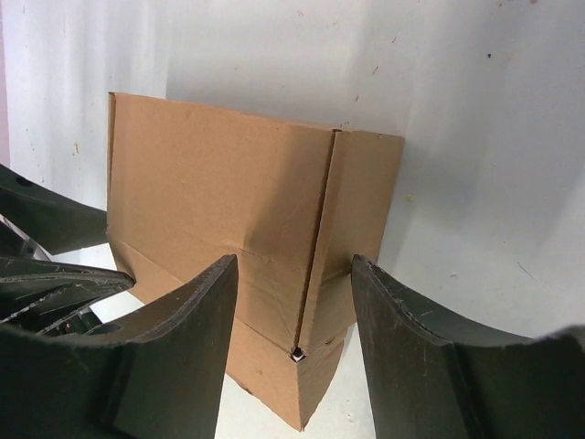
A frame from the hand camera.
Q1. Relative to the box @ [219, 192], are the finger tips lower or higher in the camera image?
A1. Lower.

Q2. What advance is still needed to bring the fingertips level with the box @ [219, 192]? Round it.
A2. 4 cm.

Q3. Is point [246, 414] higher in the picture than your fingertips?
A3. No.

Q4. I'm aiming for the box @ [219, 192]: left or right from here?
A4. Left.

